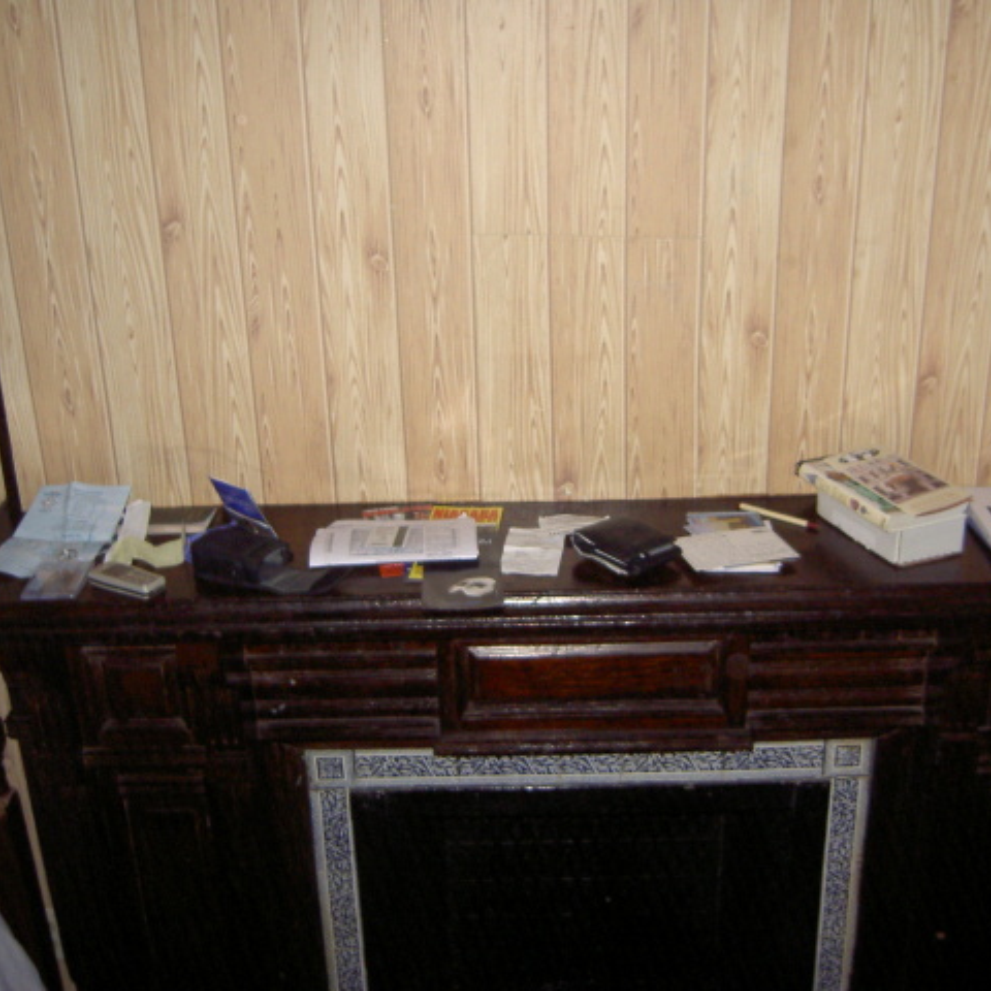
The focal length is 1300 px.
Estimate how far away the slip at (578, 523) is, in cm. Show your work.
Opposite edges: (538, 517), (609, 517)
True size ≈ 10.0 cm
Size in the image = 609 - 538 = 71 px
Distance = focal length · true size / size in the image = 1300 · 10.0 / 71 = 183.1 cm
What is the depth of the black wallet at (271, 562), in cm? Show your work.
Opposite edges: (188, 559), (338, 572)
True size ≈ 19.6 cm
Size in the image = √((338 - 188)² + (572 - 559)²) = 151 px
Distance = focal length · true size / size in the image = 1300 · 19.6 / 151 = 168.7 cm
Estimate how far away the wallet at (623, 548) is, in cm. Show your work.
Opposite edges: (581, 526), (662, 566)
True size ≈ 12.1 cm
Size in the image = √((662 - 581)² + (566 - 526)²) = 90 px
Distance = focal length · true size / size in the image = 1300 · 12.1 / 90 = 174.8 cm
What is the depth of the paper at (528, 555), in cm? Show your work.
Opposite edges: (502, 552), (563, 552)
True size ≈ 8.3 cm
Size in the image = 563 - 502 = 61 px
Distance = focal length · true size / size in the image = 1300 · 8.3 / 61 = 176.9 cm
